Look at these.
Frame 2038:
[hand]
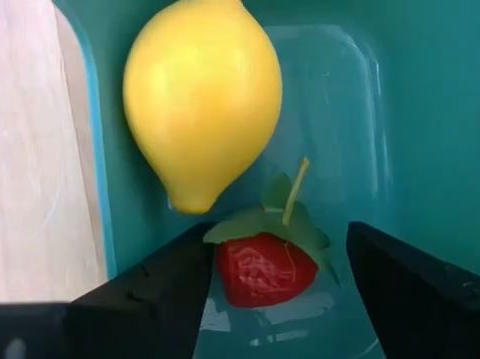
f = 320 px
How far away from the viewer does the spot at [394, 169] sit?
approximately 11.5 cm
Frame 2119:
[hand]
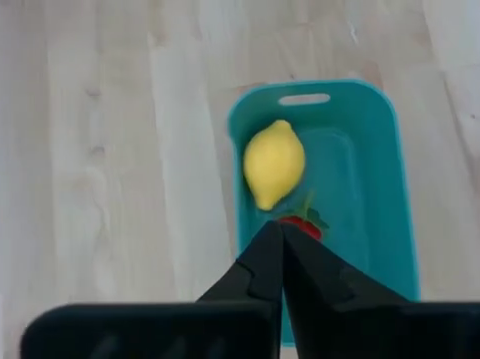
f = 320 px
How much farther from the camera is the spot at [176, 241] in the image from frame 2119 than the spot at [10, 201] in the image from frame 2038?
14.1 cm
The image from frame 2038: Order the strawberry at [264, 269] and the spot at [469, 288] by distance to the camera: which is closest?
the spot at [469, 288]
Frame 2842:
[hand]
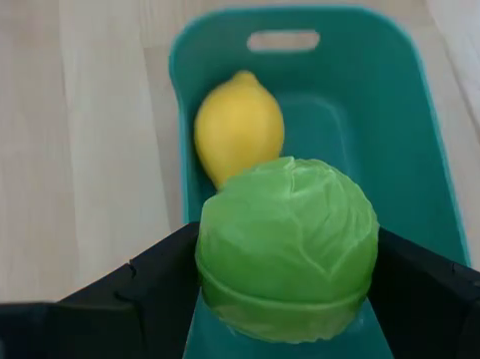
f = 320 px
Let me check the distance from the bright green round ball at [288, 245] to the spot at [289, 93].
approximately 13.0 cm
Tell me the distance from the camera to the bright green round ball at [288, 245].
approximately 7.0 cm
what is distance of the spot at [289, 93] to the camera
approximately 18.2 cm
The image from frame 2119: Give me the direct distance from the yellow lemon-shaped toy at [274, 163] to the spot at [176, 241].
approximately 10.0 cm
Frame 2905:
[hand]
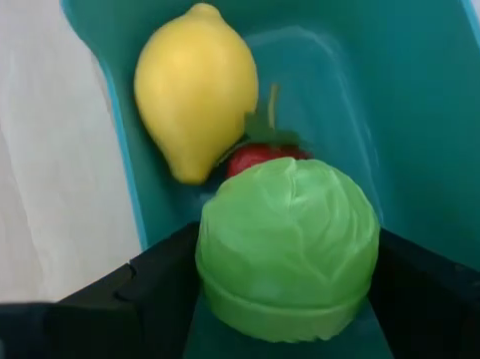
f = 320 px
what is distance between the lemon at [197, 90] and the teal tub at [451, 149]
approximately 8.0 cm
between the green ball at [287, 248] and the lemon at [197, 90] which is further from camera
the lemon
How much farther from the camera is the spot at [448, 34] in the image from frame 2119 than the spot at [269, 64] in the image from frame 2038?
16.4 cm
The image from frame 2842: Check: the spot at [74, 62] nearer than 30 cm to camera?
yes
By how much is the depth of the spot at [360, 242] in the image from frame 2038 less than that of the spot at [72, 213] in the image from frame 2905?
4.4 cm
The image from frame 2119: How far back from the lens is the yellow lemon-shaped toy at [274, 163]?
approximately 21.3 cm
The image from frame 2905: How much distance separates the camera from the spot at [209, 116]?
approximately 10.8 cm
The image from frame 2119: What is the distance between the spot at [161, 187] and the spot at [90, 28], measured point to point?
approximately 16.1 cm
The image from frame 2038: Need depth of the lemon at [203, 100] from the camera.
approximately 8.2 cm
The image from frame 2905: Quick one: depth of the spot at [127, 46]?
approximately 11.0 cm
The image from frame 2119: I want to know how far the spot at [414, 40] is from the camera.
approximately 25.5 cm
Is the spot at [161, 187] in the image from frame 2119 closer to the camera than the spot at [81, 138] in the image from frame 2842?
no
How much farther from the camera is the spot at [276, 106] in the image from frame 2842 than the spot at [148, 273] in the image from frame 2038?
8.4 cm
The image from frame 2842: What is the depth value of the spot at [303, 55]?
approximately 16.2 cm
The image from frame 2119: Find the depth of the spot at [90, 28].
approximately 29.4 cm
